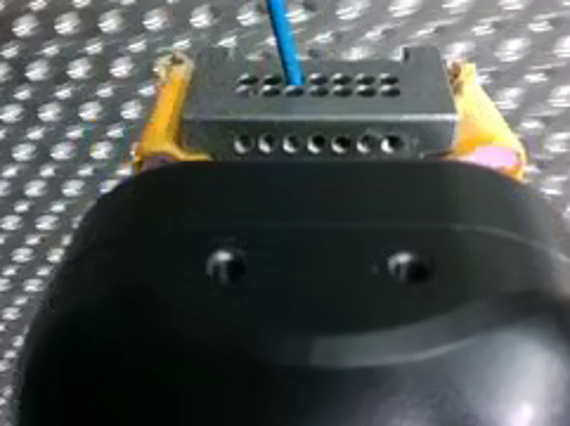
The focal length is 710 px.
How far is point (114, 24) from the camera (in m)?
0.295
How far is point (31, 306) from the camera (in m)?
0.390
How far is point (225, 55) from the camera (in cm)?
12.7
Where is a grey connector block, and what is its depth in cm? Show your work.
Position in the image: (370, 112)
Edges: (185, 105), (452, 102)
Span in pixels = √((452 - 185)² + (105 - 102)²) = 267 px
Physical span ≈ 4.3 cm
Depth = focal length · physical span / span in pixels = 710 · 4.3 / 267 = 11.4 cm
